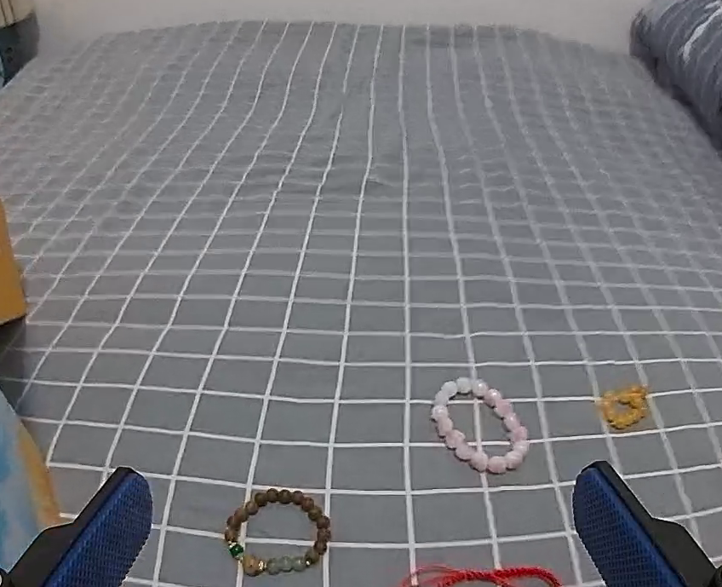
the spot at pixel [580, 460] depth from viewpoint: 13.0 inches
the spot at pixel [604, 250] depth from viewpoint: 21.5 inches
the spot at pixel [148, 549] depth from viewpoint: 10.6 inches
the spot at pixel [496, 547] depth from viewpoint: 11.1 inches
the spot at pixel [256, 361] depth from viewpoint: 15.6 inches
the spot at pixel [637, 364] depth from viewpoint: 15.9 inches
